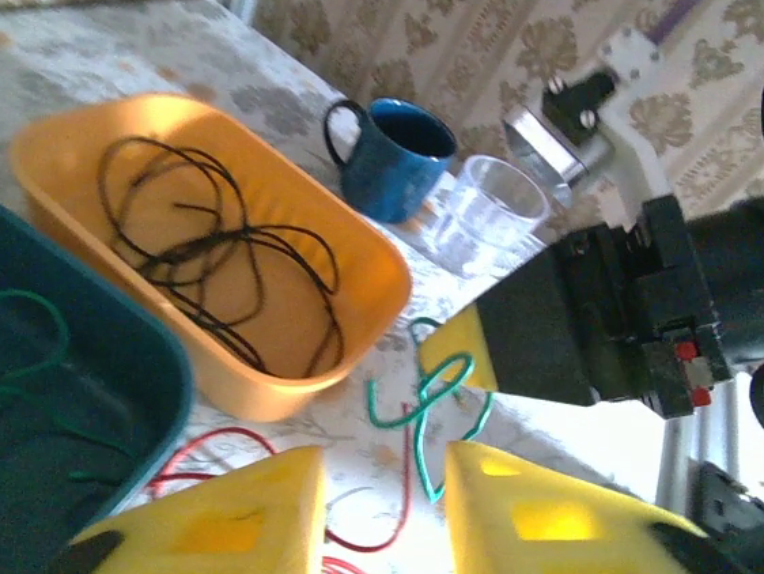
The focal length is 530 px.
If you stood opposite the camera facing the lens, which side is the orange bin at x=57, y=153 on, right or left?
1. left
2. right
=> 2
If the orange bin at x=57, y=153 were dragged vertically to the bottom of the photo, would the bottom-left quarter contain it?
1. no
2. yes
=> 2
